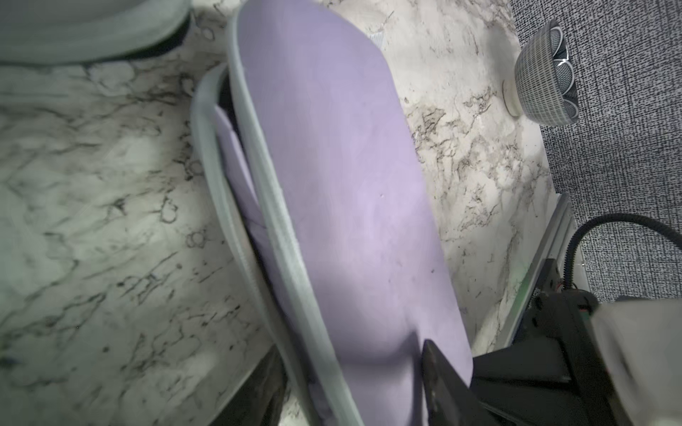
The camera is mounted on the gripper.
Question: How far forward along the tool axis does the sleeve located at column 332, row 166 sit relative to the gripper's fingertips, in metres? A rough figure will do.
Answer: 0.01 m

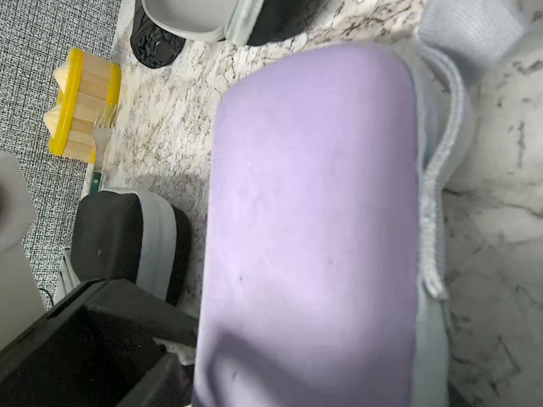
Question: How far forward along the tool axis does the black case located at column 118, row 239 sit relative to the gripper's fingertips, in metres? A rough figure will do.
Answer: 0.11 m

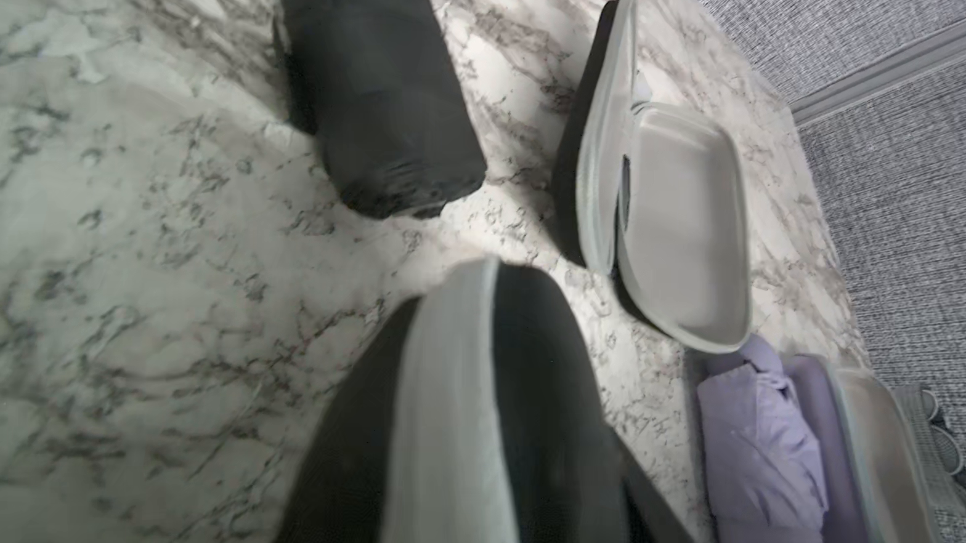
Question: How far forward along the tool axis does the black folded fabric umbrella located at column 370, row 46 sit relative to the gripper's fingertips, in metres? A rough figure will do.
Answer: 0.08 m

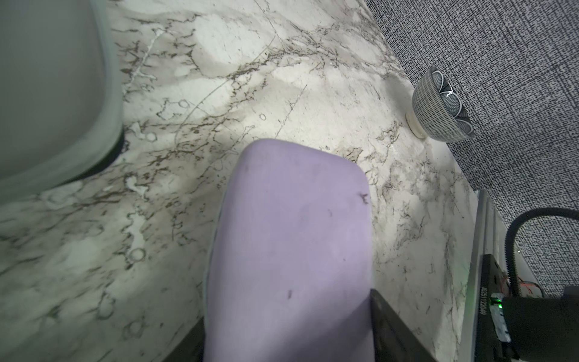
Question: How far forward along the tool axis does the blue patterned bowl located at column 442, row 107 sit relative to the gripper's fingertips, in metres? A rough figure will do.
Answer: 0.23 m

